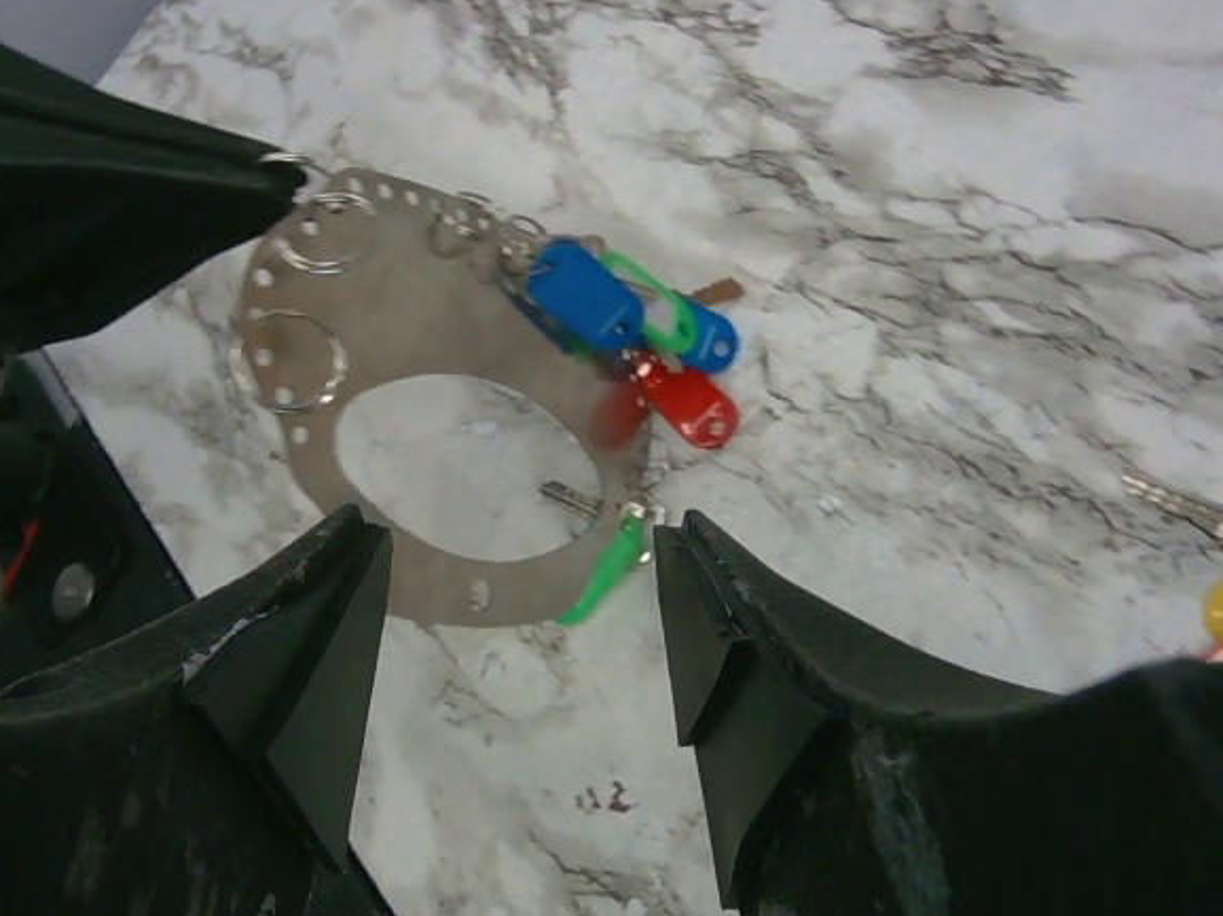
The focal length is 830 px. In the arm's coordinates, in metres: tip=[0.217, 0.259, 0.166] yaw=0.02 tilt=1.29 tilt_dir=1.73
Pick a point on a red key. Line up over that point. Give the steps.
Red key: pixel (688, 400)
Going straight down, the gripper lands at: (732, 634)
Error right in the picture ≈ -0.005 m
Error up in the picture ≈ 0.080 m
Picture right, in the arm's axes = (cos(yaw), sin(yaw)) = (cos(0.02), sin(0.02)) = (1.000, 0.020)
Picture up, in the arm's axes = (-sin(yaw), cos(yaw)) = (-0.020, 1.000)
Move = error right × picture right + error up × picture up = -0.005 × (1.000, 0.020) + 0.080 × (-0.020, 1.000) = (-0.007, 0.080) m
New position = tip + move = (0.217, 0.259) + (-0.007, 0.080) = (0.210, 0.339) m
Length of the move = √((-0.007)² + 0.080²) = 0.080 m
Lined up before moving (within 0.02 m)? 0.080 ≥ 0.02, so no
